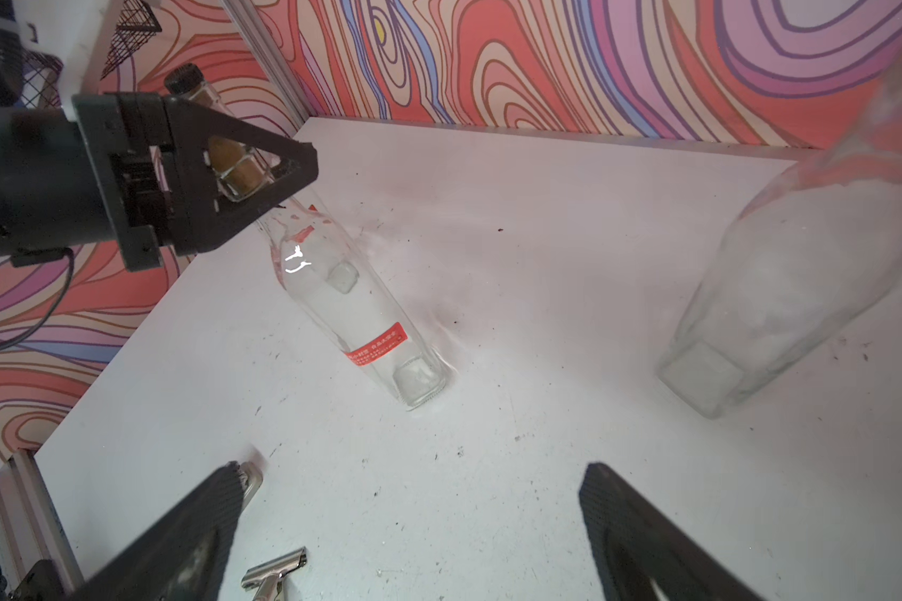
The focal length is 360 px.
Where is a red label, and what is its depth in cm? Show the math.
Pixel: (365, 355)
Edge pixels: (353, 362), (404, 330)
Span in pixels = √((404 − 353)² + (362 − 330)²) = 60 px
Real span ≈ 4.9 cm
Distance from the camera = focal length × real span ÷ span in pixels = 360 × 4.9 ÷ 60 = 29.4 cm
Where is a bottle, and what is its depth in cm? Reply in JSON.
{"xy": [823, 240], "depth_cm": 14.1}
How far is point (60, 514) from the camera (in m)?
0.458
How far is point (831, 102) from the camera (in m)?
0.349
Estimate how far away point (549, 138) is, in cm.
49.9
